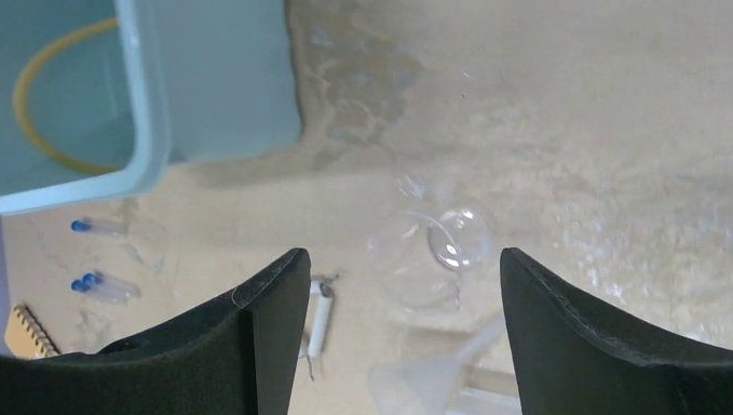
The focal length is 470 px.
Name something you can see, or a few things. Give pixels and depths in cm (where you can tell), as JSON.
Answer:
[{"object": "blue-capped tubes", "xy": [103, 285], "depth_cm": 55.4}, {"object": "orange notepad", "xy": [29, 333], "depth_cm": 64.0}, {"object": "funnel", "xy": [429, 384], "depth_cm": 33.8}, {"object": "clear round flask", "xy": [434, 250]}]

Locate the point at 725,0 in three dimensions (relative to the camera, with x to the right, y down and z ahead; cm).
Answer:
(17.9, -10.3, 21.6)

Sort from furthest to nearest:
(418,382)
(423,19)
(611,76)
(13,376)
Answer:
(418,382), (423,19), (611,76), (13,376)

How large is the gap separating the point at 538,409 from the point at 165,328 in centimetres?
8.0

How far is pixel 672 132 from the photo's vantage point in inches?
9.29

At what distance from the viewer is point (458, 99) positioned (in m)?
0.300

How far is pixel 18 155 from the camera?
1.249ft

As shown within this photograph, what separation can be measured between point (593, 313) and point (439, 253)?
0.233m

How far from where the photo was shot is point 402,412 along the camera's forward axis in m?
0.354

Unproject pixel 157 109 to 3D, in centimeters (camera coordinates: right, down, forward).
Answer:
(-10.6, -5.0, 24.7)

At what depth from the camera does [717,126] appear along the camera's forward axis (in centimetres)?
22.5

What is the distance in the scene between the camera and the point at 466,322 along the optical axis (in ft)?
1.036

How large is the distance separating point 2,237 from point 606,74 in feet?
2.682

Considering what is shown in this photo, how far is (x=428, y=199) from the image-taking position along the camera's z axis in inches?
12.61

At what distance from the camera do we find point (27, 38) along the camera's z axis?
0.388 meters

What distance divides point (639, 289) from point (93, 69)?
0.461m

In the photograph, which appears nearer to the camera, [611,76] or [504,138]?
[611,76]

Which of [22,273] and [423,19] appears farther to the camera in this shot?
[22,273]
